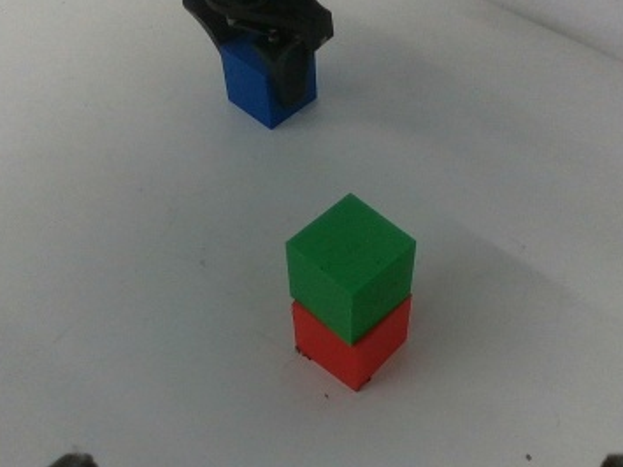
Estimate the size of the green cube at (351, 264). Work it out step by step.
Real size ~ 6.4 cm
Opposite edges: (306, 306), (393, 227)
Apparent size = sqrt((393 - 306)**2 + (306 - 227)**2) = 118 px
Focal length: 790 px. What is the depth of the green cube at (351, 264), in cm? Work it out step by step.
Distance = focal length * real size / apparent size = 790 * 6.4 / 118 = 42.8 cm
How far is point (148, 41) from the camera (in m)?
0.659
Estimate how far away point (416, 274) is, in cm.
52.0
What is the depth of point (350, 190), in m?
0.562
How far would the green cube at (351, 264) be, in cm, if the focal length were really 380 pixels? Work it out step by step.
Distance = focal length * real size / apparent size = 380 * 6.4 / 118 = 20.6 cm
